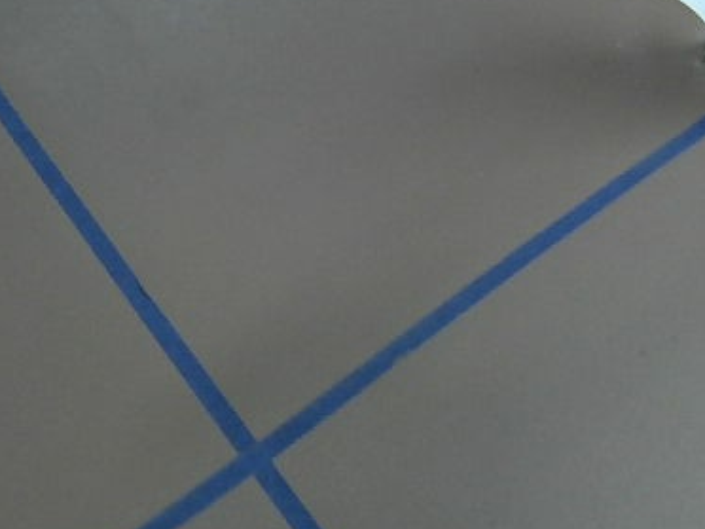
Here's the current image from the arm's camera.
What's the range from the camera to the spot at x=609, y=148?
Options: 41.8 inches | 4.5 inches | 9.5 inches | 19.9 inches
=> 19.9 inches
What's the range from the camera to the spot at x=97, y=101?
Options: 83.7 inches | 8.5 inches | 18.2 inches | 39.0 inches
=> 18.2 inches
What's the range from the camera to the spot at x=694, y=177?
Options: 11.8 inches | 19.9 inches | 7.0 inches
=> 19.9 inches
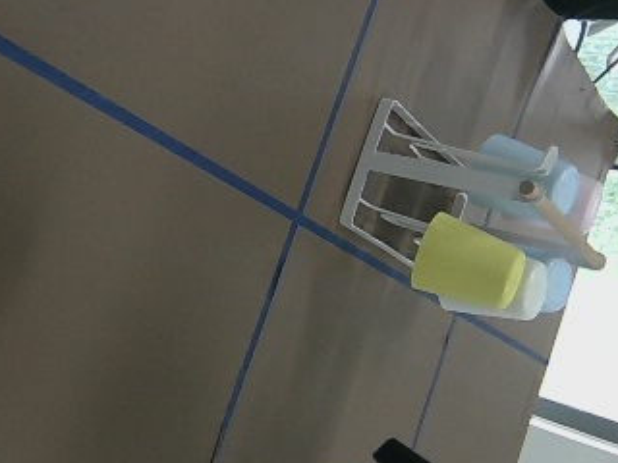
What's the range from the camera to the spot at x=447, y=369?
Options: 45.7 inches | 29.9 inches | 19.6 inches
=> 45.7 inches
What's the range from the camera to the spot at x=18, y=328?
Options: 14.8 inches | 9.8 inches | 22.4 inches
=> 22.4 inches
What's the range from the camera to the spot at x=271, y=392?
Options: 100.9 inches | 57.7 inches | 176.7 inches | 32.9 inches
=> 32.9 inches
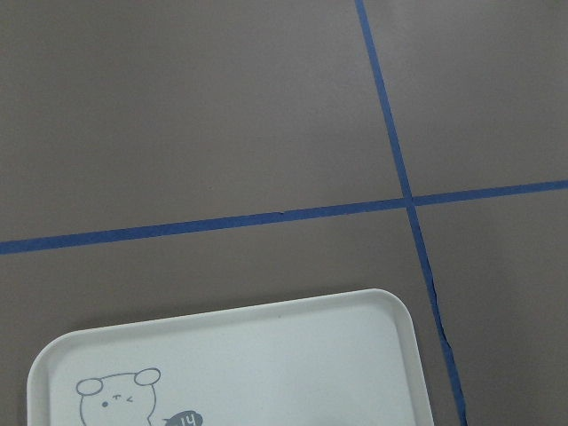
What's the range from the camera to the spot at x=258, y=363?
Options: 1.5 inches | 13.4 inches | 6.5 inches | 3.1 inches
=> 13.4 inches
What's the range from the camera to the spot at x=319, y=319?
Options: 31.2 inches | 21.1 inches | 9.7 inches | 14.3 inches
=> 14.3 inches
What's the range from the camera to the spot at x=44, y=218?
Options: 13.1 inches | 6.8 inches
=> 13.1 inches
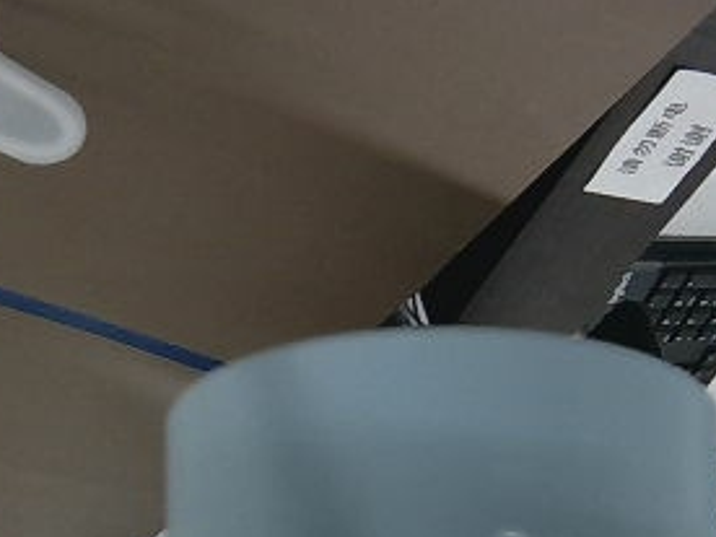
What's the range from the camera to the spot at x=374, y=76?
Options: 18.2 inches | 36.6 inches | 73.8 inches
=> 18.2 inches
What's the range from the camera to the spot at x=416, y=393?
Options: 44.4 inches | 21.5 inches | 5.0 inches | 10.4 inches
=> 5.0 inches
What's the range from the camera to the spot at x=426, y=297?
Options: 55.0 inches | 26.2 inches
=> 26.2 inches
